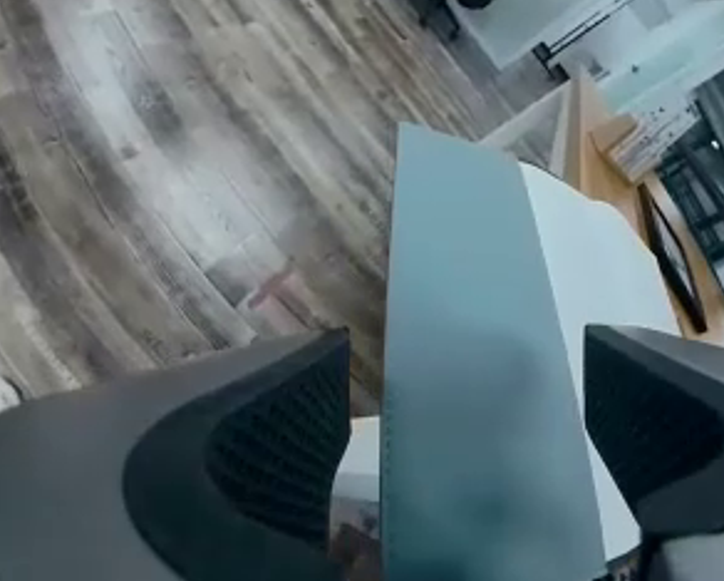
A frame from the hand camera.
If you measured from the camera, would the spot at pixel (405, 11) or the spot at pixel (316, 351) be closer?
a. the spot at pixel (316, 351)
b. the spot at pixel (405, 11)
a
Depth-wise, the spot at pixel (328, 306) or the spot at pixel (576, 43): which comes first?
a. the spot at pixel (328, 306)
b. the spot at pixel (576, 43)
a
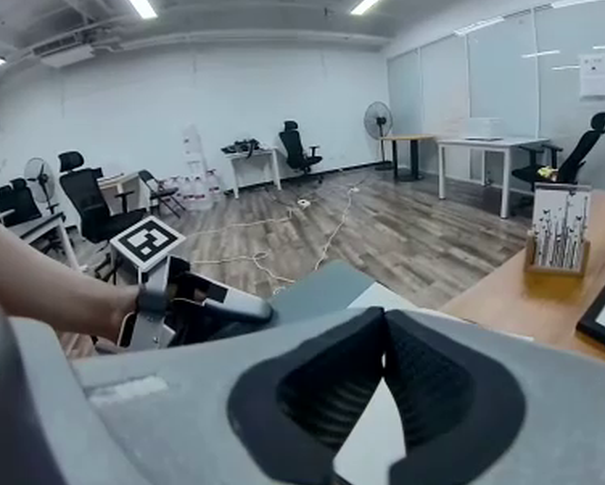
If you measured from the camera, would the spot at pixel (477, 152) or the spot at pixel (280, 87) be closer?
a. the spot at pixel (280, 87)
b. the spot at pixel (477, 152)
b
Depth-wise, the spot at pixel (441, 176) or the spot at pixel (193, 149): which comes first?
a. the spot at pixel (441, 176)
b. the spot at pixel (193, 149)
a
